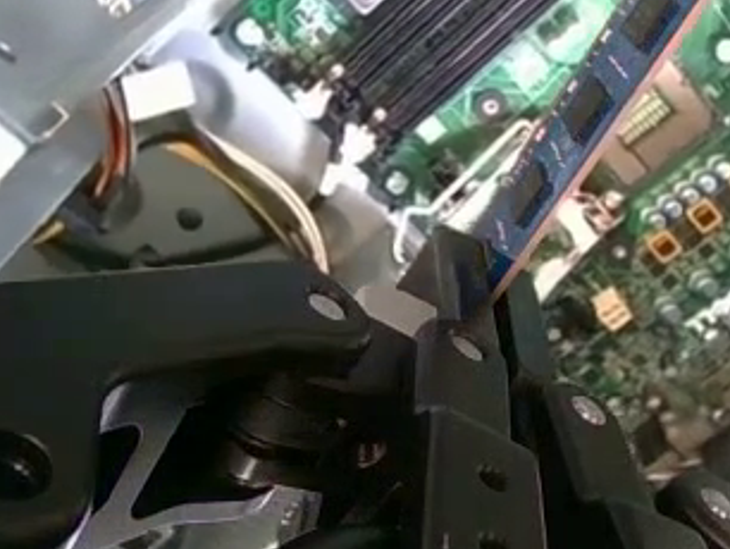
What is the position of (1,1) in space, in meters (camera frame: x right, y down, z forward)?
(-0.083, -0.062, 0.224)

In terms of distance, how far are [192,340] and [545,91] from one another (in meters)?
0.255

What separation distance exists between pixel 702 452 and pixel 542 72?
0.472 ft

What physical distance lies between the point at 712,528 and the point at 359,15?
244mm

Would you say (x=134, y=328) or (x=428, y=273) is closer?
(x=134, y=328)

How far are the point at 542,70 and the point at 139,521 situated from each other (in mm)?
258

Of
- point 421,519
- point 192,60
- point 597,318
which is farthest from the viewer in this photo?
point 597,318

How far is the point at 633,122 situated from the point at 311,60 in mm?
114

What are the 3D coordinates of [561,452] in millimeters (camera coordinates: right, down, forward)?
(23, 21, 108)

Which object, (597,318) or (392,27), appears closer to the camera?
(392,27)

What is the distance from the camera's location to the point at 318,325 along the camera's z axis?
10.7 centimetres

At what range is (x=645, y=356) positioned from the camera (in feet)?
1.217

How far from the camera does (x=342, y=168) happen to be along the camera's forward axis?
1.123 ft

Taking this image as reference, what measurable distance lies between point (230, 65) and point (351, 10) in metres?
0.050

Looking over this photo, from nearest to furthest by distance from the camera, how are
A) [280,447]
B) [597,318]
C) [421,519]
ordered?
[421,519] < [280,447] < [597,318]

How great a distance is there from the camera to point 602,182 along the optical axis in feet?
1.109

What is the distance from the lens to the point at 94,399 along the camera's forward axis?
8.1 cm

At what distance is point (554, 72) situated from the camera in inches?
12.72

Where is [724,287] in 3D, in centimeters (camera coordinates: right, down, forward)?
(13.9, 0.5, 35.5)

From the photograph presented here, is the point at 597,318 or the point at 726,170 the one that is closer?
the point at 726,170

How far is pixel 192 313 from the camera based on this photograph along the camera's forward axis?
0.321 feet

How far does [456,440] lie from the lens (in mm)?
93

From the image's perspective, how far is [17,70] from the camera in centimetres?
20.9
